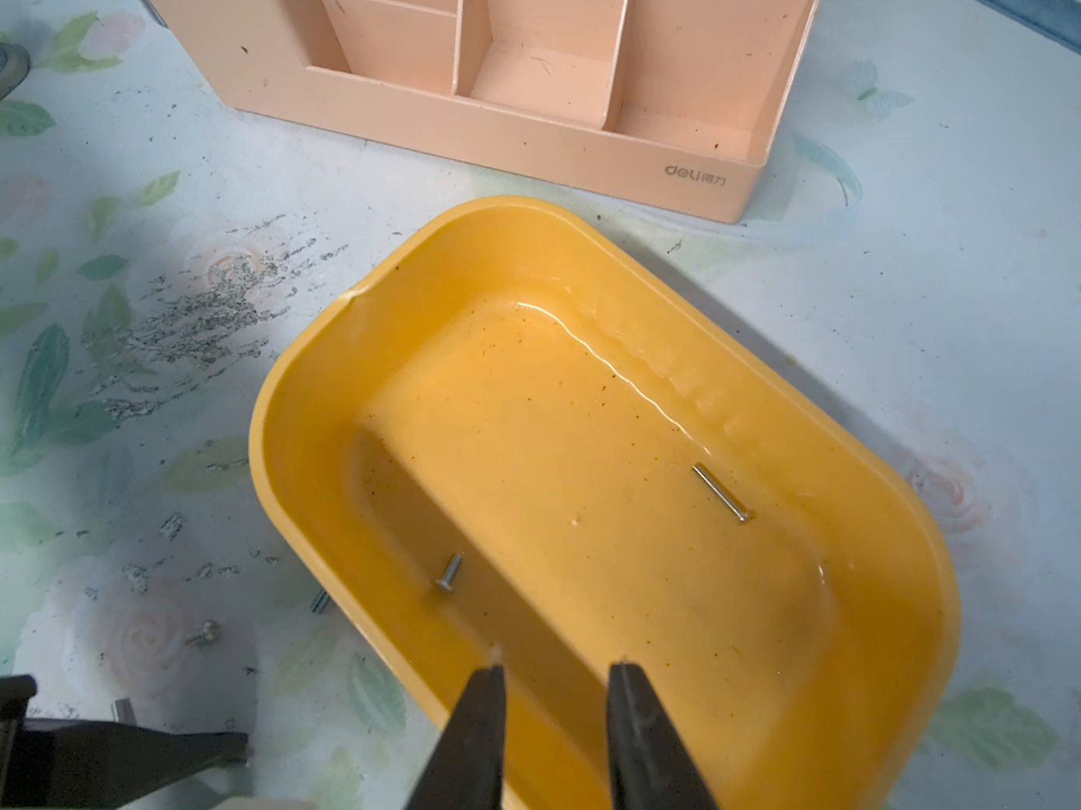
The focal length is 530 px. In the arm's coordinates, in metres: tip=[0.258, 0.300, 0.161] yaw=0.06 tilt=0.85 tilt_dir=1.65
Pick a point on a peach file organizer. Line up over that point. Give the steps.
Peach file organizer: at (516, 120)
Going straight down, the gripper lands at: (551, 647)
Error right in the picture: about -0.019 m
Error up in the picture: about 0.238 m
Picture right, in the arm's axes = (cos(yaw), sin(yaw)) = (cos(0.06), sin(0.06)) = (0.998, 0.060)
Picture up, in the arm's axes = (-sin(yaw), cos(yaw)) = (-0.060, 0.998)
Move = error right * picture right + error up * picture up = -0.019 * (0.998, 0.060) + 0.238 * (-0.060, 0.998) = (-0.033, 0.236) m
Goal = tip + move = (0.258, 0.300) + (-0.033, 0.236) = (0.225, 0.536) m
Distance to move = sqrt((-0.033)^2 + 0.236^2) = 0.238 m
Lined up already (within 0.02 m)? 0.238 >= 0.02, so no
